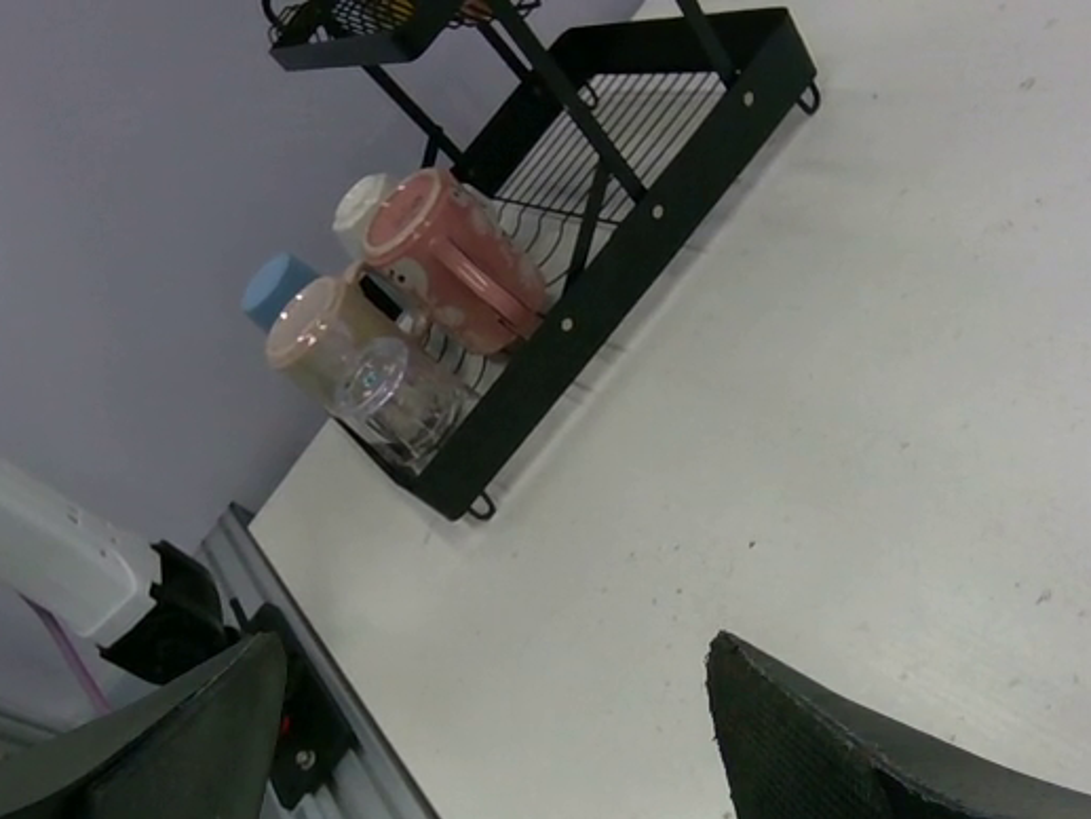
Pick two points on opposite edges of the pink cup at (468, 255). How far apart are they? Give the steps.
Real span ~ 7.5 cm
Edges: (424, 303), (497, 225)
Span in the image = sqrt((497 - 424)**2 + (303 - 225)**2) = 107 px
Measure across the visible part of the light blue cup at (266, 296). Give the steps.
Real span ~ 6.0 cm
Edges: (249, 317), (299, 260)
Span in the image = sqrt((299 - 249)**2 + (317 - 260)**2) = 76 px
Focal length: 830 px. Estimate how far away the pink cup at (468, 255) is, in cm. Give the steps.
Distance from the camera = focal length * real span / span in the image = 830 * 7.5 / 107 = 58.2 cm
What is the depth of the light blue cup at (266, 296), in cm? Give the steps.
Distance from the camera = focal length * real span / span in the image = 830 * 6.0 / 76 = 65.5 cm
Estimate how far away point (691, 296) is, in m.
0.558
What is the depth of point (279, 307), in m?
0.656
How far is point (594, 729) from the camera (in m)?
0.442
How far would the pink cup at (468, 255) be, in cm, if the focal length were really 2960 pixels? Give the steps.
Distance from the camera = focal length * real span / span in the image = 2960 * 7.5 / 107 = 207.5 cm
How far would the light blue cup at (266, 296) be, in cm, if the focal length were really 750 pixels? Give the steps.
Distance from the camera = focal length * real span / span in the image = 750 * 6.0 / 76 = 59.2 cm
